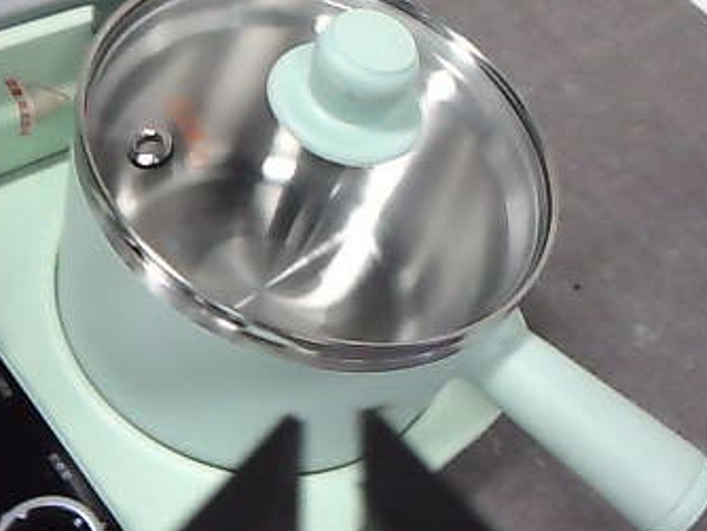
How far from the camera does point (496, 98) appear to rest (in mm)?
334

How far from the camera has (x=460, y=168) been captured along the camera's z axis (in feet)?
1.095

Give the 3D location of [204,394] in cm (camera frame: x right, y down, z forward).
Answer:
(-4.5, 3.9, 29.0)

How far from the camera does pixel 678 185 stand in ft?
1.871

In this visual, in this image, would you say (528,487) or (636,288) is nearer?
(528,487)

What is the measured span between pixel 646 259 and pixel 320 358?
314 millimetres

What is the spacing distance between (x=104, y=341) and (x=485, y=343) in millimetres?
121

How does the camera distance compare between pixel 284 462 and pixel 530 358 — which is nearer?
pixel 284 462

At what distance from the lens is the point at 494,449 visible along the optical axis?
1.408 ft

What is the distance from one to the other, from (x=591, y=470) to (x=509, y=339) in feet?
0.157

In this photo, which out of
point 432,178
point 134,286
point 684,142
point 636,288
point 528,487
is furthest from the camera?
point 684,142

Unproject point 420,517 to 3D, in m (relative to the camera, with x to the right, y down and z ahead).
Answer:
(0.006, 0.024, 0.094)

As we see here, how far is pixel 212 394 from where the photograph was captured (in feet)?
0.944

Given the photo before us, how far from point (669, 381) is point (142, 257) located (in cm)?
31.5

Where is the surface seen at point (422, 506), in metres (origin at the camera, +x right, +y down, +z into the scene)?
(0.007, 0.024, 0.096)

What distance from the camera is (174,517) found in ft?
1.015

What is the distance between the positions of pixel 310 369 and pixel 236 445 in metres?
0.059

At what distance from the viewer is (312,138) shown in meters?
0.276

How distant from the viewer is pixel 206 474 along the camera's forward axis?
1.053 feet

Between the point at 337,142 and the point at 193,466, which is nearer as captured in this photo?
the point at 337,142

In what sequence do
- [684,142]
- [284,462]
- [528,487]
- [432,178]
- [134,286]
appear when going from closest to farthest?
[284,462] < [134,286] < [432,178] < [528,487] < [684,142]

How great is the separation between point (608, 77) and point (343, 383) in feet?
1.329

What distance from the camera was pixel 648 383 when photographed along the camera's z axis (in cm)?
47.7
